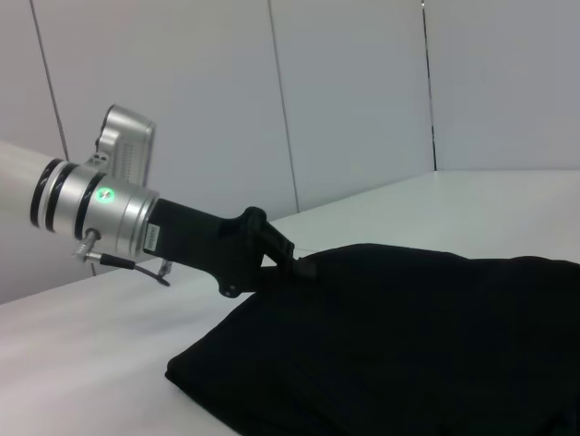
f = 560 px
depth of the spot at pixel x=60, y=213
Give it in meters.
0.440
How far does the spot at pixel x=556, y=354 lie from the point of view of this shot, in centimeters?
38.8
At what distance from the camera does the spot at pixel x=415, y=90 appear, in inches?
48.9
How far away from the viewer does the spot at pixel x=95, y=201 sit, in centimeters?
44.3
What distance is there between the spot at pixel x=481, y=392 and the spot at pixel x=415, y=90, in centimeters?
98.1
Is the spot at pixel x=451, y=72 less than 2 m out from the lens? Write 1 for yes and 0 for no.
1
